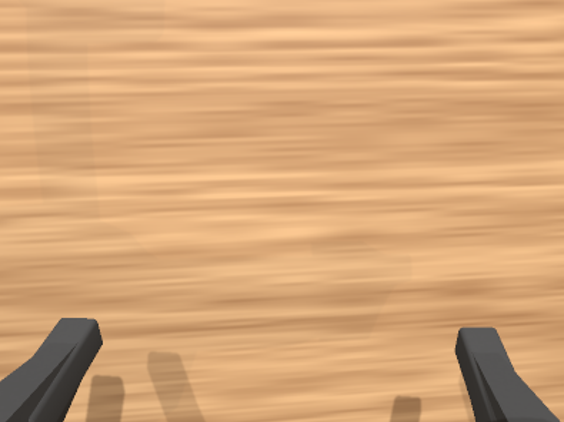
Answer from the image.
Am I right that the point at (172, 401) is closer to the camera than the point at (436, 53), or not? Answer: No
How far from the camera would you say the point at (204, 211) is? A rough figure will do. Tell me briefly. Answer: 147 millimeters or so.
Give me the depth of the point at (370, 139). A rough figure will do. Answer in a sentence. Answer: I'd say 143 millimeters.
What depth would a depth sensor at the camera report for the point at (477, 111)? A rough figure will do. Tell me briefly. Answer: Roughly 142 millimeters.
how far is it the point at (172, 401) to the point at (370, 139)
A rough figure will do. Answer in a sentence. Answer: My estimate is 106 millimeters.
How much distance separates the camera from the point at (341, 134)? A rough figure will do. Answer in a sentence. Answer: That's 143 millimeters.
